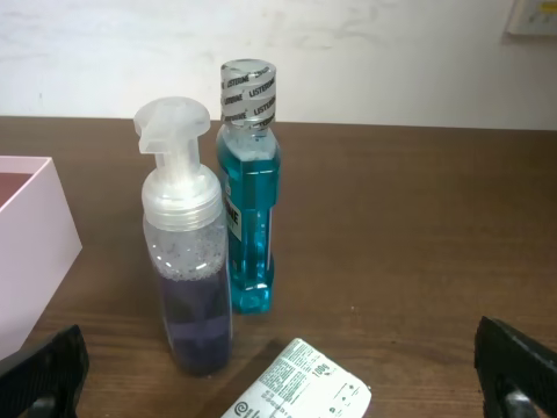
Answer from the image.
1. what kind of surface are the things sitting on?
a brown wooden-looking tabletop
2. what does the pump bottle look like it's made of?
it seems to be made of clear and whitish plastic.
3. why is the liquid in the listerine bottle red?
it's not red, it's teal blue
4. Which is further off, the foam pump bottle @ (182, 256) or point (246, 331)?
point (246, 331)
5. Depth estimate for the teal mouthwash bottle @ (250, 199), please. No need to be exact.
22 centimeters
